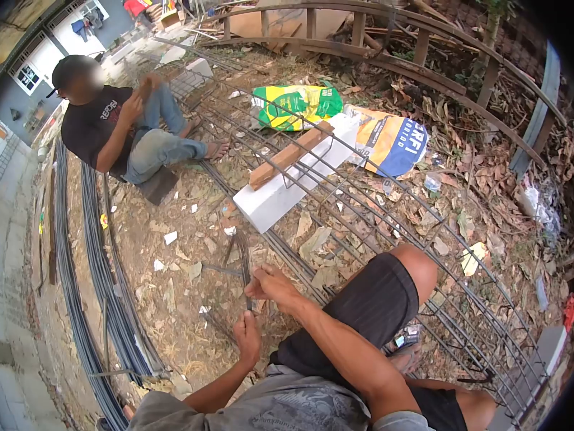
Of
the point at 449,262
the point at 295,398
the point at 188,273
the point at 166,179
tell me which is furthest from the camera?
the point at 166,179

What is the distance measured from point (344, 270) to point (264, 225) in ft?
1.115

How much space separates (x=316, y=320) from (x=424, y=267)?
22.5 centimetres

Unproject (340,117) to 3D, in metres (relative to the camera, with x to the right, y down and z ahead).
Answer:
(0.225, -0.397, 0.820)

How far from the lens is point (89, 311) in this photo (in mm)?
797

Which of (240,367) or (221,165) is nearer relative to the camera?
(240,367)

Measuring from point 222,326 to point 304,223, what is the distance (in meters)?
0.515

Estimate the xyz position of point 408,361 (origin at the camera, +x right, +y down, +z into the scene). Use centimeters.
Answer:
(42.9, 47.5, 53.7)

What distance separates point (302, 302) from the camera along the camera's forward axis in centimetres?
40.2

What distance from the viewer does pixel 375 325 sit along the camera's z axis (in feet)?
1.139

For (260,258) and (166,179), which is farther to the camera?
(166,179)

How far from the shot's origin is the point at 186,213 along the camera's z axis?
1.003 m

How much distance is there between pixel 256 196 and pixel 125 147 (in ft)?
2.219

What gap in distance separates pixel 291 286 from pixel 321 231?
0.435 m

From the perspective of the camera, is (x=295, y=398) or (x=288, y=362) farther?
(x=288, y=362)

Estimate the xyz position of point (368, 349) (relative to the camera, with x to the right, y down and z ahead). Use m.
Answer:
(0.148, 0.227, 0.310)

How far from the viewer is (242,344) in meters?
0.469

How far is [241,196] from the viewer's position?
73.1 centimetres

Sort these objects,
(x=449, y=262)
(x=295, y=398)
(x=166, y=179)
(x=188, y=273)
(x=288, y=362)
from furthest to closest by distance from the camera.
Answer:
(x=166, y=179), (x=188, y=273), (x=449, y=262), (x=288, y=362), (x=295, y=398)

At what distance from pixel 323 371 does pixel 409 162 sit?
0.871m

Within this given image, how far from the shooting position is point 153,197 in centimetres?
98.9

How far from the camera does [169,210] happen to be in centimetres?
101.1

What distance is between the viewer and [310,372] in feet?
1.286
